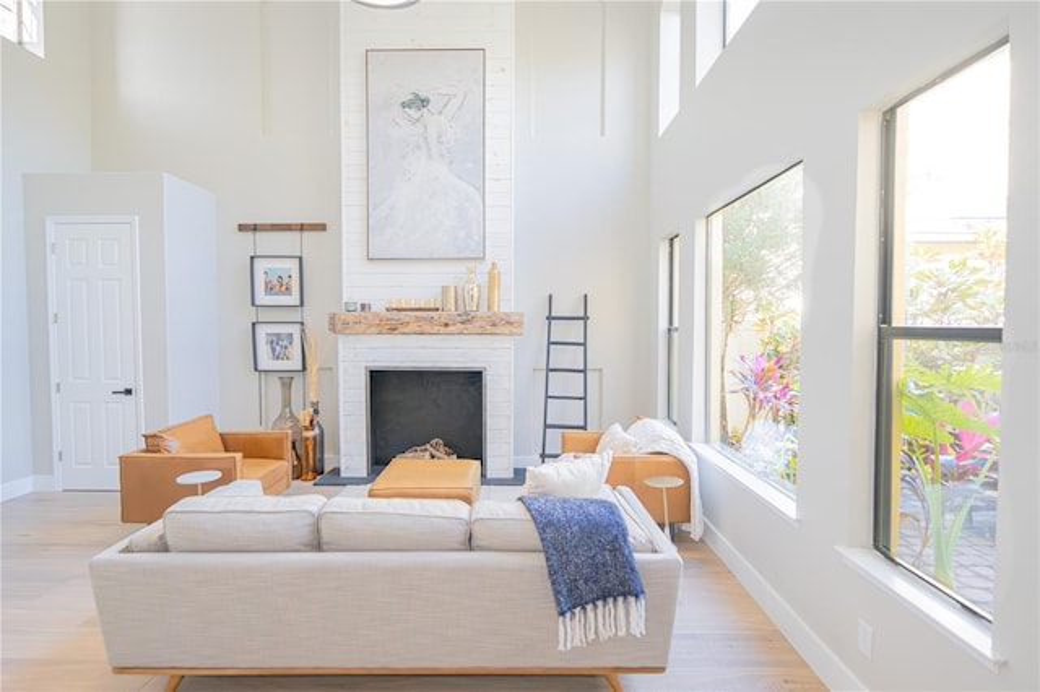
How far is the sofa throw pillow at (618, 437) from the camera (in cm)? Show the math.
Endpoints: (596, 447), (636, 447)
True size ≈ 30.4 cm
Apparent size = 636 − 596 = 40 px
Focal length ≈ 570 px
Distance = focal length × true size / apparent size = 570 × 30.4 / 40 = 433.2 cm
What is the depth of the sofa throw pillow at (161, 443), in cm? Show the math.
Endpoints: (143, 442), (179, 442)
True size ≈ 26.4 cm
Apparent size = 179 − 143 = 36 px
Distance = focal length × true size / apparent size = 570 × 26.4 / 36 = 418.0 cm
